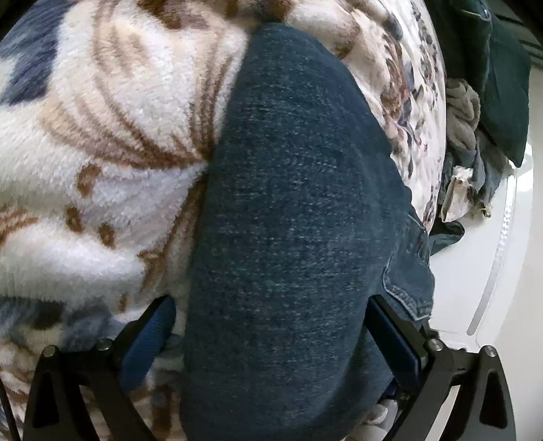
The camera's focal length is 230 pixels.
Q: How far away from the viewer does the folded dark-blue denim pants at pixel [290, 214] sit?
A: The z-distance from the camera to the folded dark-blue denim pants at pixel [290, 214] is 6.7 centimetres.
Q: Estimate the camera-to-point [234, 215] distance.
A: The camera is separated from point [234, 215] by 6.7 centimetres.
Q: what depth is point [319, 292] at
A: The range from the camera to point [319, 292] is 7.1 centimetres.
